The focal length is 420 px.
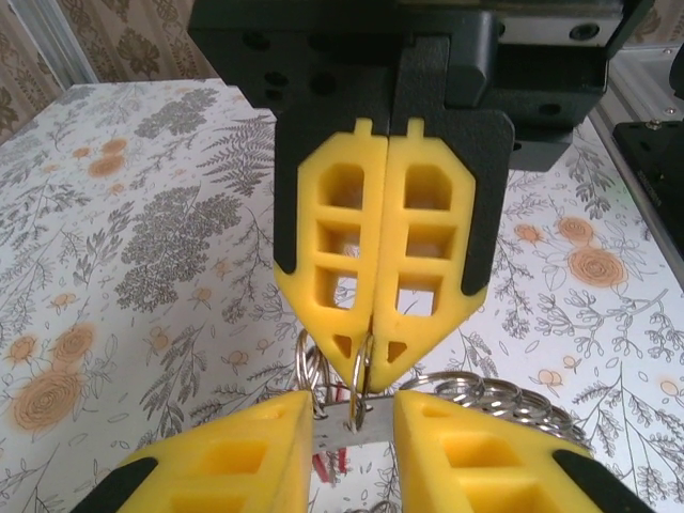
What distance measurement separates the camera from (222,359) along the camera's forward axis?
11.26 inches

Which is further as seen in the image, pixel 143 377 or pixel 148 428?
pixel 143 377

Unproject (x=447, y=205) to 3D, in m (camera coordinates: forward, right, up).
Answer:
(0.095, 0.023, 0.012)

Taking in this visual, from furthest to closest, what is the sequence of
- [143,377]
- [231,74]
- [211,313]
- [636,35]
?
[636,35]
[211,313]
[143,377]
[231,74]

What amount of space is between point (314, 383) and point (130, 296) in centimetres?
27.6

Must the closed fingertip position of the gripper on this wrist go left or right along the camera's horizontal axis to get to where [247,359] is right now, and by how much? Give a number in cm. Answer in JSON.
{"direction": "left", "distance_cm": 6.9}

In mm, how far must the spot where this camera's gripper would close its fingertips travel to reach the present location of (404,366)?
16

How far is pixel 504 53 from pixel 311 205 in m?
0.067

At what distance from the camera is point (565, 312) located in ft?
0.943

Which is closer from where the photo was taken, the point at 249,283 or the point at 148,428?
the point at 148,428

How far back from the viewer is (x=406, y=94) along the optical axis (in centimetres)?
8.7

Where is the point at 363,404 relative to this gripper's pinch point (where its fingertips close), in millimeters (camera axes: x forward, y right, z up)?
(9, 3, -2)

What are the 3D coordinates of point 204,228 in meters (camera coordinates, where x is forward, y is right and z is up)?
(0.381, -0.129, 0.027)

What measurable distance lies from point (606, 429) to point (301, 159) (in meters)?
0.242

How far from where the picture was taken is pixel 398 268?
0.095 metres

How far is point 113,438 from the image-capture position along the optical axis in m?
0.255

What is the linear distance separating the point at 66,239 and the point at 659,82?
2.169 ft

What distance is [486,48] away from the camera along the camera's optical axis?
0.085m

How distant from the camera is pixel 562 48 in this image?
105 mm

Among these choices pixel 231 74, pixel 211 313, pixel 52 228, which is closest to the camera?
pixel 231 74

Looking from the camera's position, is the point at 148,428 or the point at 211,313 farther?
the point at 211,313

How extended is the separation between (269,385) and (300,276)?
193 mm

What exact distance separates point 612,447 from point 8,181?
60.9 centimetres

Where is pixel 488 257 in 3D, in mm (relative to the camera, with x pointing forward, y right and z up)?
(91, 31, 0)

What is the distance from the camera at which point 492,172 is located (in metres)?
0.087

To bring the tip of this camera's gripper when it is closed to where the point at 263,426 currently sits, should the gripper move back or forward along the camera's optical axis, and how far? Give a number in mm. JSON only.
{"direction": "back", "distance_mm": 20}

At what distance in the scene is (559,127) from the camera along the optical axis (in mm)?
122
